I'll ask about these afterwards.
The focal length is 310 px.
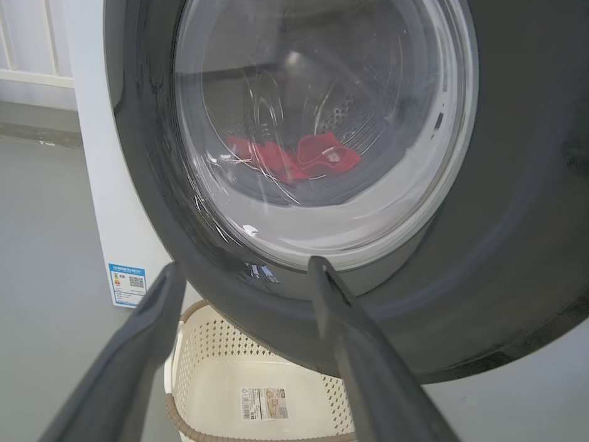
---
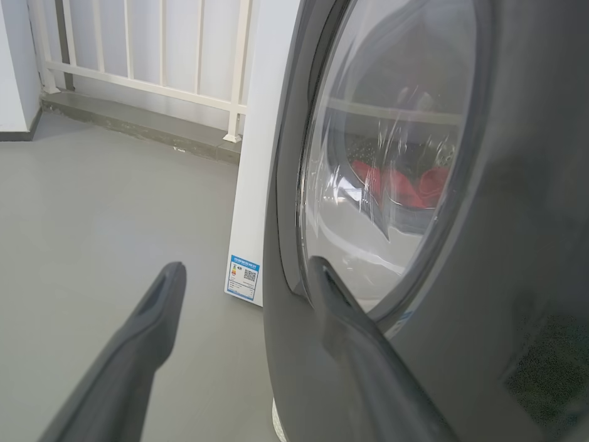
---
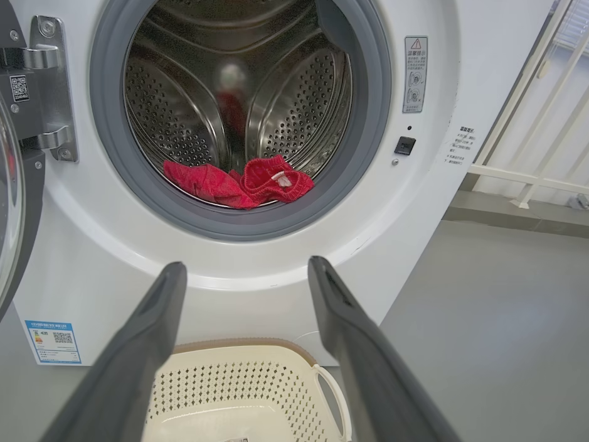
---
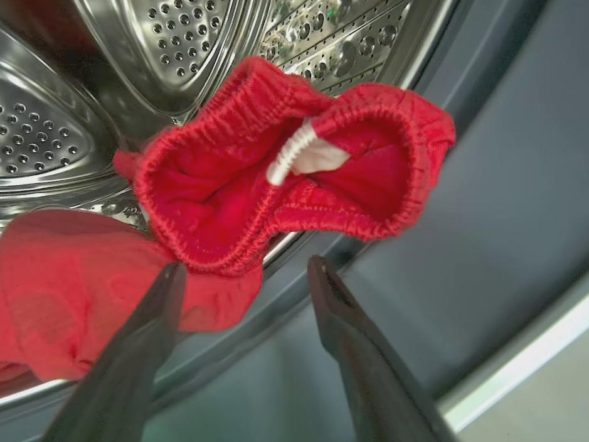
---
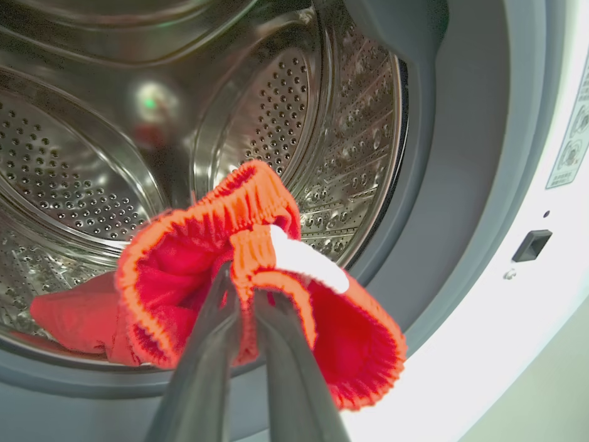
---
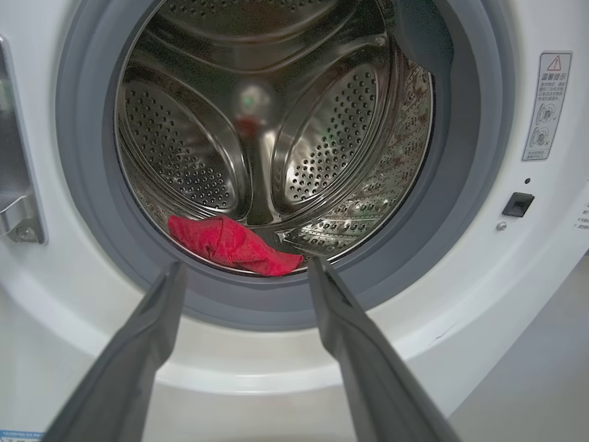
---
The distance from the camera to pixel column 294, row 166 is 555 mm.
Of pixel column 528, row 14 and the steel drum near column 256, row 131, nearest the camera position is pixel column 528, row 14.
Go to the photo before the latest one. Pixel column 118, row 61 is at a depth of 293 mm.
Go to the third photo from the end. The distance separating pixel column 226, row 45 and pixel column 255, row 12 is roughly 39 mm.
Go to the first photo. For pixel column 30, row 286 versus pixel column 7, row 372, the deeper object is pixel column 30, row 286.
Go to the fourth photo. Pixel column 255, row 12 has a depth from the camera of 273 mm.
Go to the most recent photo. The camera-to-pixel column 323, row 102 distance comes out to 505 mm.
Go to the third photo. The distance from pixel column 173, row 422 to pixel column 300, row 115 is 599 mm.
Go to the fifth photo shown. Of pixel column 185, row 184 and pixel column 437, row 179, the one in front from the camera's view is pixel column 437, row 179.
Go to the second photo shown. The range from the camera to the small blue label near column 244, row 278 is 626 mm.
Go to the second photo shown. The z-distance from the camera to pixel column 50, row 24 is 1082 mm.
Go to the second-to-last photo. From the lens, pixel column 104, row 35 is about 272 mm away.
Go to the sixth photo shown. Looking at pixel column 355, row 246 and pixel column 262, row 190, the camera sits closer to pixel column 355, row 246.
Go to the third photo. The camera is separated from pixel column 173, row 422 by 439 mm.
